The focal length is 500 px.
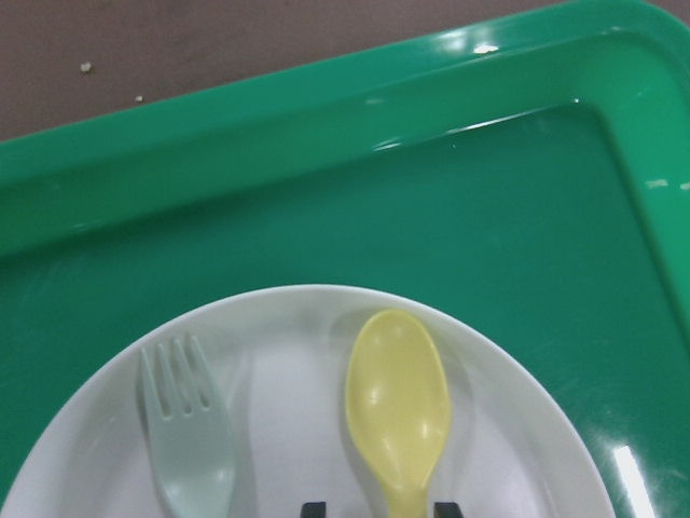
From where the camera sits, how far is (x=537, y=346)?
175 mm

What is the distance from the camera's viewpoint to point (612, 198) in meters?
0.185

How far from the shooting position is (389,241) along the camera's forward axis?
0.178 m

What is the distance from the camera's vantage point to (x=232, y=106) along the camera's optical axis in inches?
5.84

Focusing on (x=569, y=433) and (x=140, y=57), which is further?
(x=140, y=57)

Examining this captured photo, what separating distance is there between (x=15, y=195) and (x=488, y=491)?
0.173m

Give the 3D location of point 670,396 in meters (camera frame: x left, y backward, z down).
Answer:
(-0.114, -0.175, 0.047)

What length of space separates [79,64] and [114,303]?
90 mm

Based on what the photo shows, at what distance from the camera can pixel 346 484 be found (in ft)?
0.528

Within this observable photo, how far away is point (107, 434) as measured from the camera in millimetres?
155

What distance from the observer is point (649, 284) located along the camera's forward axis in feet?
0.593

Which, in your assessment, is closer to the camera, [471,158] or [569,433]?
[569,433]

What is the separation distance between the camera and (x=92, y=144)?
5.67 inches

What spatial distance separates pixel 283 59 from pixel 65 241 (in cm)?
10.1

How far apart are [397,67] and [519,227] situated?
72 mm

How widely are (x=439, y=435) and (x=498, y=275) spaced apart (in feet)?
0.196

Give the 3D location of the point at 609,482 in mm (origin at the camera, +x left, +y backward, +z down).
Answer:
(-89, -169, 75)

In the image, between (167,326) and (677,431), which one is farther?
(677,431)

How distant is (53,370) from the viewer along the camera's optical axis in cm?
16.4

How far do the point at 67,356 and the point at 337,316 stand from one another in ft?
0.296

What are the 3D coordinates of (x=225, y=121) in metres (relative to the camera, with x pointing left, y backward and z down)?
(0.035, -0.148, -0.041)
